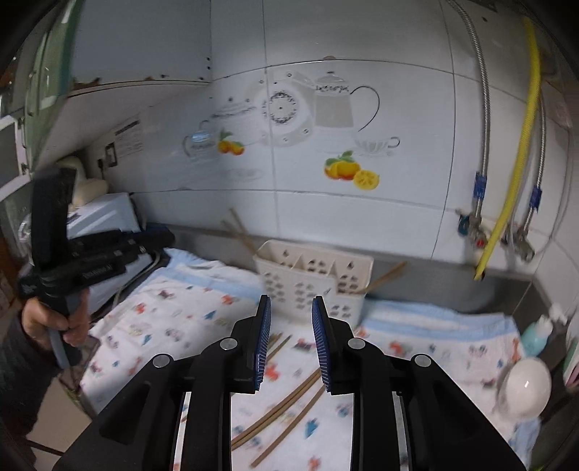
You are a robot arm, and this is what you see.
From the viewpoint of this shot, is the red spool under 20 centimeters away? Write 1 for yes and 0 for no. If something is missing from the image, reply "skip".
skip
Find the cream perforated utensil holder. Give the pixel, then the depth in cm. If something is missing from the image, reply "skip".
(x=315, y=275), 33.6 centimeters
